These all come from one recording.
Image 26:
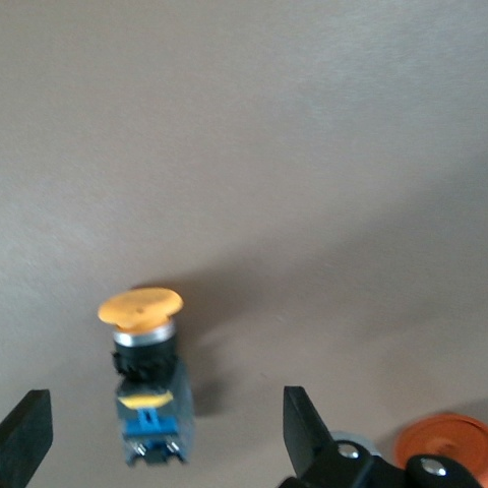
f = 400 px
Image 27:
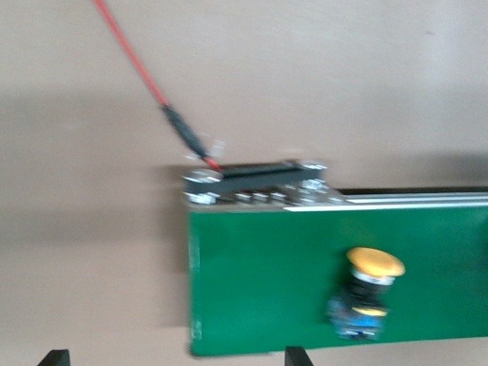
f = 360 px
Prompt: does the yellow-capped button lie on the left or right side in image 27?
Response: right

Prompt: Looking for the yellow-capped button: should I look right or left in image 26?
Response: left

